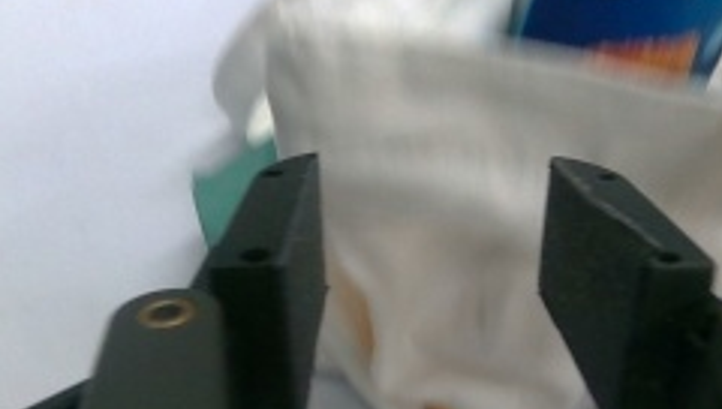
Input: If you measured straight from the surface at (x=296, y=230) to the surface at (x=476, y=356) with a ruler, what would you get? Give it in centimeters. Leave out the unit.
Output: 11.7
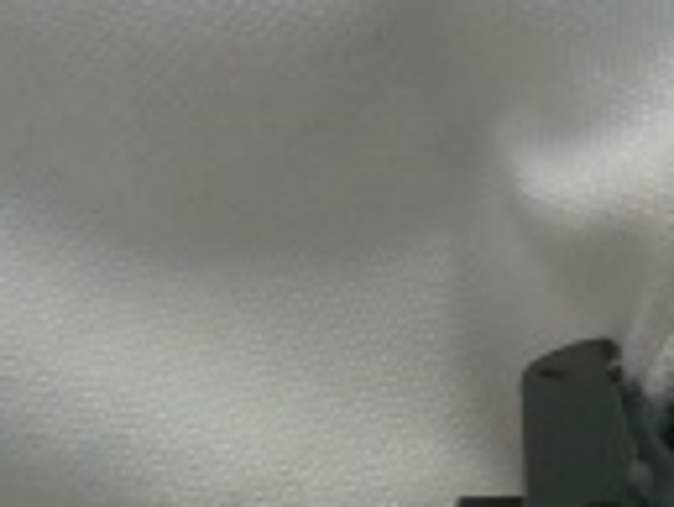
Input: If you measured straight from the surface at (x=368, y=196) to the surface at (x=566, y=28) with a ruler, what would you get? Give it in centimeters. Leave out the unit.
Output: 3.2
